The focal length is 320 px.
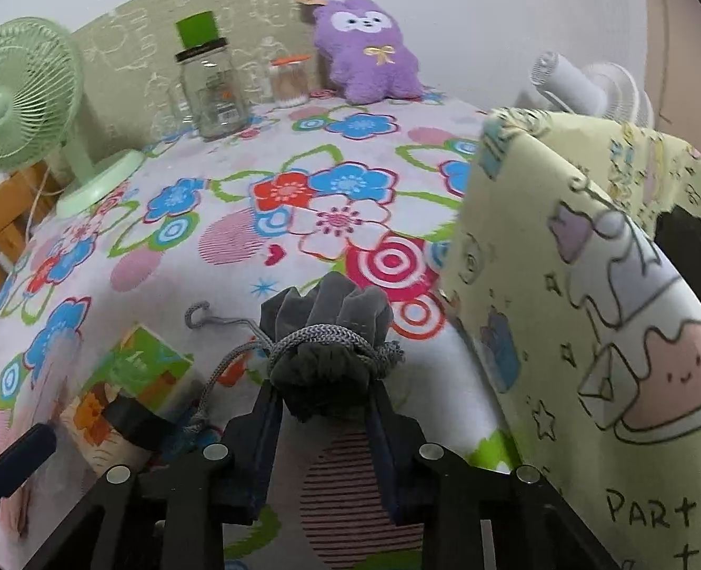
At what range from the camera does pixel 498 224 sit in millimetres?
89

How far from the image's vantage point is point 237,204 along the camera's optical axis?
0.817 ft

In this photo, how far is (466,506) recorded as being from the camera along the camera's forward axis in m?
0.06

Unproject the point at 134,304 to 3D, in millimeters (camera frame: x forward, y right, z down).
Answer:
(184, -145, 11)

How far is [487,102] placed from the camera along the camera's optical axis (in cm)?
59.6

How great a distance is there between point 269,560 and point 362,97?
1.565 ft

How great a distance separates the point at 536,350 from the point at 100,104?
65.3cm

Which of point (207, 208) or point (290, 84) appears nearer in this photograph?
point (207, 208)

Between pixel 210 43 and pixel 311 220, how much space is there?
0.31m

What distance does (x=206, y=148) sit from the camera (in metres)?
0.37

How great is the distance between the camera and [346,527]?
9.5 cm

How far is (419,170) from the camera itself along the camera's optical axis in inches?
10.01

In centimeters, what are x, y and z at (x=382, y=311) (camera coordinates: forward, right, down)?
(12.7, 1.3, 1.0)

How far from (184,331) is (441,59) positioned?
2.124 feet

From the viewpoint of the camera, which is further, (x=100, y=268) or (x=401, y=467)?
(x=100, y=268)

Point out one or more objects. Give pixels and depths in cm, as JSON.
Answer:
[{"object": "grey drawstring pouch", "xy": [324, 359], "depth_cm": 10.5}]

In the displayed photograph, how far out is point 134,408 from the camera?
10.7cm

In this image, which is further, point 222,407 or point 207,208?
point 207,208
